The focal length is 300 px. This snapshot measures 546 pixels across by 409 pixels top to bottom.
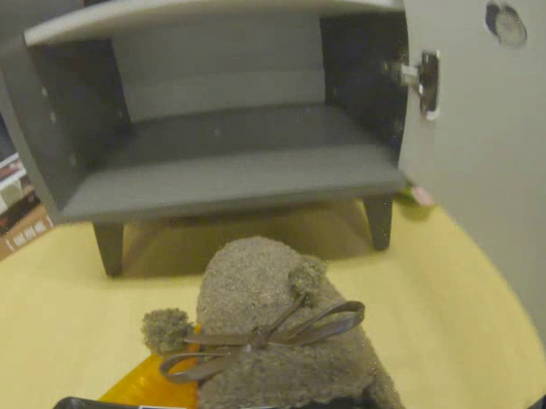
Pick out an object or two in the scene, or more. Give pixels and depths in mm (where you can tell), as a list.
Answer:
- floor [20, 318]: 242 mm
- fuzzy shoe [279, 327]

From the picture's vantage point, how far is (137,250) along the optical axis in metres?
0.39

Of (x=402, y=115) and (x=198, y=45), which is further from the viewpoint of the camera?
(x=198, y=45)

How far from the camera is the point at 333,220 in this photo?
46.2cm

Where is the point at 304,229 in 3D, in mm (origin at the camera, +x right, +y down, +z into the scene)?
(48, 42, 441)

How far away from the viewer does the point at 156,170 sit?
29.9 centimetres

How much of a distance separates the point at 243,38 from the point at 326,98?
0.557 ft

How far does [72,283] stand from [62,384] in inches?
6.82

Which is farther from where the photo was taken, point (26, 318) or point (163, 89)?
point (163, 89)

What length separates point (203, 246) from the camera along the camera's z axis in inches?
15.80

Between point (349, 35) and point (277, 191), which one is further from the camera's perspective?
point (349, 35)

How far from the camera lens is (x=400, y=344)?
0.830 feet

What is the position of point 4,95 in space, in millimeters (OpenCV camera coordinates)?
(-206, -109, 149)

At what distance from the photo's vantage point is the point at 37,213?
38.9cm

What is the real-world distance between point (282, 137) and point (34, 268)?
0.42 metres

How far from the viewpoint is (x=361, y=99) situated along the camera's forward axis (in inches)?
13.78

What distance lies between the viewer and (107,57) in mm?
331

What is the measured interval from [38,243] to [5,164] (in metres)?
0.21
